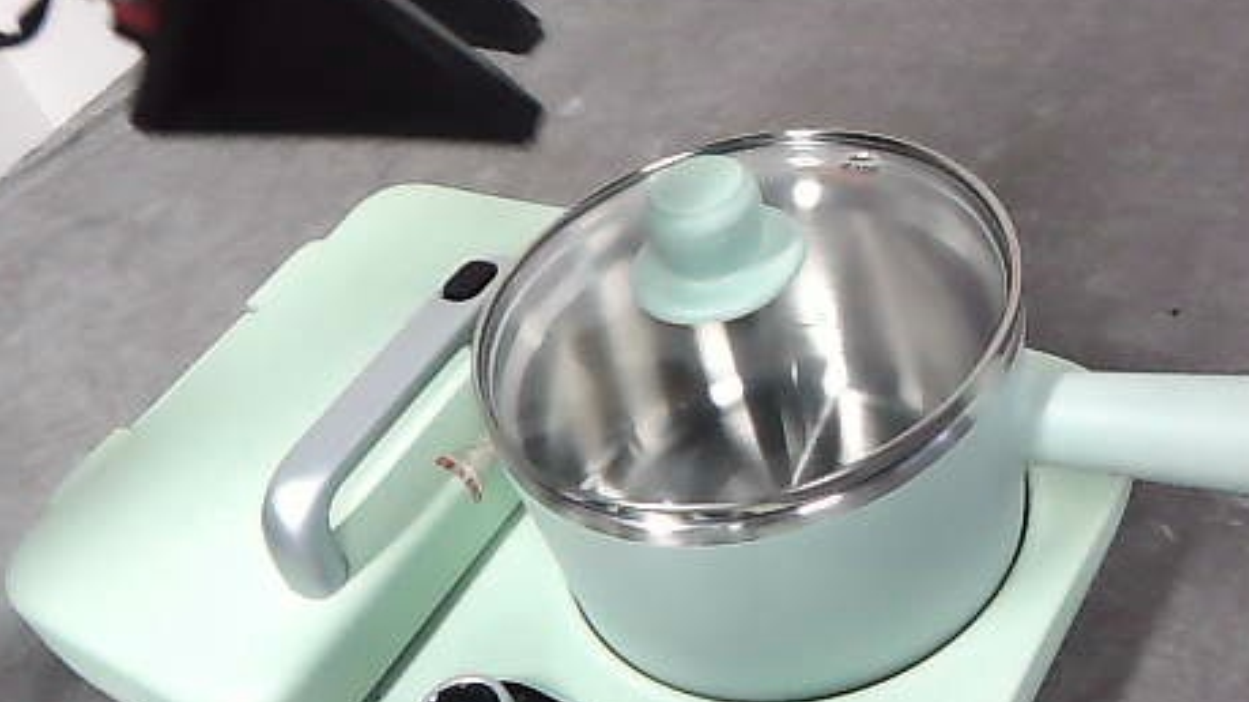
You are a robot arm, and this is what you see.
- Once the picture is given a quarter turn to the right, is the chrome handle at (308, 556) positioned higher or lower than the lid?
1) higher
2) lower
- 1)
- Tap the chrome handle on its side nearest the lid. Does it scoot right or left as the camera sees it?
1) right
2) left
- 2)
